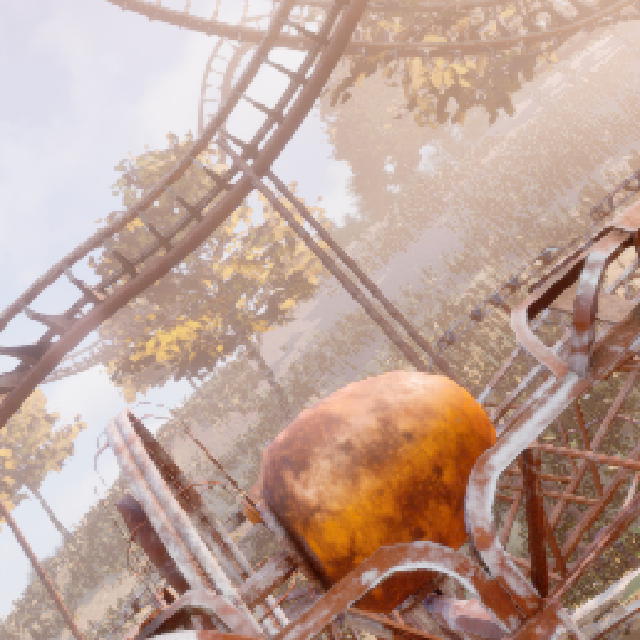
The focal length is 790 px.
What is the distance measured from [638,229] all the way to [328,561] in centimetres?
100

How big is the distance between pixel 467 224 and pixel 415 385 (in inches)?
1941

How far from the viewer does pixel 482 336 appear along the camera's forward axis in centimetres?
3438

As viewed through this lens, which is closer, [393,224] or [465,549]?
[465,549]

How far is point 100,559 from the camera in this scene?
52.6 metres

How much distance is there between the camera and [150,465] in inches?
66.0

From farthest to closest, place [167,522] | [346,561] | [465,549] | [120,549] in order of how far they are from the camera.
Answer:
[120,549]
[465,549]
[346,561]
[167,522]

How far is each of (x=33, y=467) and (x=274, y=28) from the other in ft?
171

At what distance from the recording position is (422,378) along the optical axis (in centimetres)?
206

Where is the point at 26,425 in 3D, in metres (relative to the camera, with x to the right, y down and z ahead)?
(-22.51, 7.89, 60.55)

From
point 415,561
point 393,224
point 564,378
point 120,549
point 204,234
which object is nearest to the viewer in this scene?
point 415,561

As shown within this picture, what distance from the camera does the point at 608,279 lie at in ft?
95.7

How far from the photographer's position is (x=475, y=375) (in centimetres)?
3022

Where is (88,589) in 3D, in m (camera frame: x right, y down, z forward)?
(-14.80, 16.28, 52.35)

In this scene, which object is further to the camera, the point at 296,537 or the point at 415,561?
the point at 296,537

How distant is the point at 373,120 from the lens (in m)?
66.0

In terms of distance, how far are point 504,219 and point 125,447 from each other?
45906mm

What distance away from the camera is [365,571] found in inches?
45.8

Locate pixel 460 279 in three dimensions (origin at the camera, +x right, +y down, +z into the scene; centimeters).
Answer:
(713, -259, 4506)

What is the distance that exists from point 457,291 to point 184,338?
52.2ft

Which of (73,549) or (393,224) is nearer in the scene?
(73,549)

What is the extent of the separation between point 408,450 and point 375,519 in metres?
0.16

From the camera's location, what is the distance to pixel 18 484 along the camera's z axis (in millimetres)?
63971
